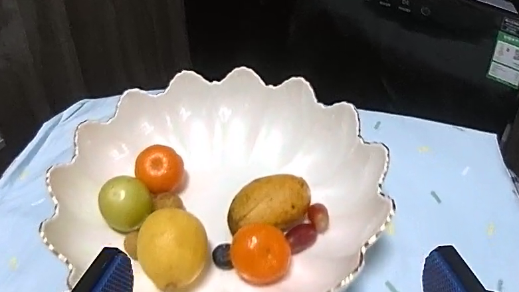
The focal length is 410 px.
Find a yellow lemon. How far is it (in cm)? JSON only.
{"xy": [172, 248], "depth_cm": 27.5}
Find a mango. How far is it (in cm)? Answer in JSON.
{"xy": [270, 201], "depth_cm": 32.7}
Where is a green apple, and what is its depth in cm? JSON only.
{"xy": [125, 203], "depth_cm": 32.0}
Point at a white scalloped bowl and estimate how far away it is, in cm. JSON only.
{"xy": [232, 105], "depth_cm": 42.3}
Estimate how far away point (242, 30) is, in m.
0.68
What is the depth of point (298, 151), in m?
0.40
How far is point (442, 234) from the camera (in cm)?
34.2
